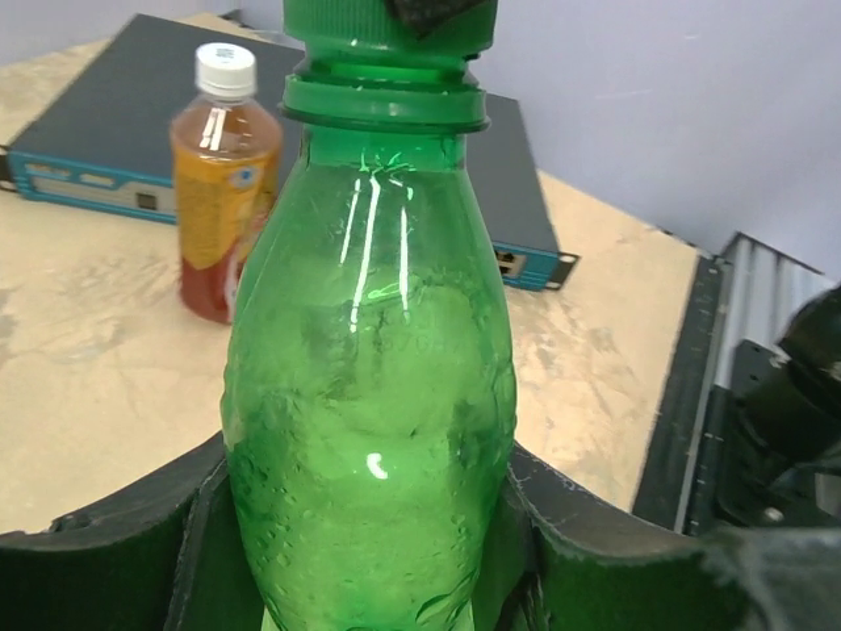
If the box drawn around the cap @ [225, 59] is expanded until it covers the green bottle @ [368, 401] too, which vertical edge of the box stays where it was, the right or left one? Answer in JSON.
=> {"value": "left"}
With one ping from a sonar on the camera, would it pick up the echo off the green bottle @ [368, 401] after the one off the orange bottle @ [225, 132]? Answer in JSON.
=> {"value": "no"}
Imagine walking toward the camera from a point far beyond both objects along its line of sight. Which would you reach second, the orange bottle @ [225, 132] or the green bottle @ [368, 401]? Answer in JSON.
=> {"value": "the green bottle"}
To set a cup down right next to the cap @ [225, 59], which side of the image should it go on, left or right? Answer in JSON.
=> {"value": "left"}
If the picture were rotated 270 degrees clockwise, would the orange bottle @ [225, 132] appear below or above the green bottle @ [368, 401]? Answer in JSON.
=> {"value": "below"}
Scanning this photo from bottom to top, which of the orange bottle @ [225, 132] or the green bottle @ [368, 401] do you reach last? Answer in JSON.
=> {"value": "the orange bottle"}
